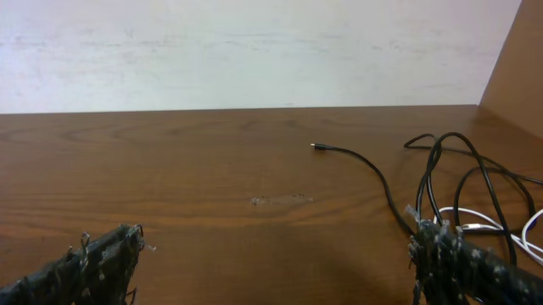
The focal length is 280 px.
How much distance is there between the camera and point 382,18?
21.08 inches

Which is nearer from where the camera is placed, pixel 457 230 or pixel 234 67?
pixel 457 230

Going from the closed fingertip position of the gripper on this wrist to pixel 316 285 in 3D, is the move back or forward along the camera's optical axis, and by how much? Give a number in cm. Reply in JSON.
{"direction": "forward", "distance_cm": 16.6}

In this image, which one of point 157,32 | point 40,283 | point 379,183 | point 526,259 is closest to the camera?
point 40,283

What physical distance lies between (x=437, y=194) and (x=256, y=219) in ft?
0.819

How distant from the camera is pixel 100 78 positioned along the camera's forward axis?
0.568m

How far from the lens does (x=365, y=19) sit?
53.5 centimetres

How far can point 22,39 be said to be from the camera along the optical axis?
0.522 meters

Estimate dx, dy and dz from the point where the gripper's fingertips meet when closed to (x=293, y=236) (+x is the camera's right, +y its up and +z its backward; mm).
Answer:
(28, -62, -218)

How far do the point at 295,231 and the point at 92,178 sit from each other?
1.002ft

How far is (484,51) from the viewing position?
0.581 m

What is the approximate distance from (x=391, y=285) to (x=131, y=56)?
0.583 meters

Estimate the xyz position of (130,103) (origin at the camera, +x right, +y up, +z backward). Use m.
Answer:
(-0.304, 0.104, -0.600)

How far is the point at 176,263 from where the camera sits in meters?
0.281

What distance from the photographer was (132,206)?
0.351 meters

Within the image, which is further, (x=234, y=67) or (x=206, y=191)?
(x=234, y=67)

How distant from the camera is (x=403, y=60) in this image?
58.4cm

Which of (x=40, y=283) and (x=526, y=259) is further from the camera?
(x=526, y=259)

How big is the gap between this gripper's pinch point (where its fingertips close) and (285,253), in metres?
0.211

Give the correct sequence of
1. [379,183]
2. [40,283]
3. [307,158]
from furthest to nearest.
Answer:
1. [307,158]
2. [379,183]
3. [40,283]

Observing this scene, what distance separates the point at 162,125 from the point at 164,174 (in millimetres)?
171

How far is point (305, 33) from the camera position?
544 millimetres

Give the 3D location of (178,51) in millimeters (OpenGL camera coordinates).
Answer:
(-181, 200, -549)

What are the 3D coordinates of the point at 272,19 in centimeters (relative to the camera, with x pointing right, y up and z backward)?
(0.7, 25.3, -52.7)

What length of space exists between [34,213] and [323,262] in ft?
1.160

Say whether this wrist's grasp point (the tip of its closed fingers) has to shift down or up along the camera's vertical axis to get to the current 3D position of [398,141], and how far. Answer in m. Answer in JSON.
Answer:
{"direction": "up", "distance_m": 0.053}

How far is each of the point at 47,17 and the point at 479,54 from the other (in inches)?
34.12
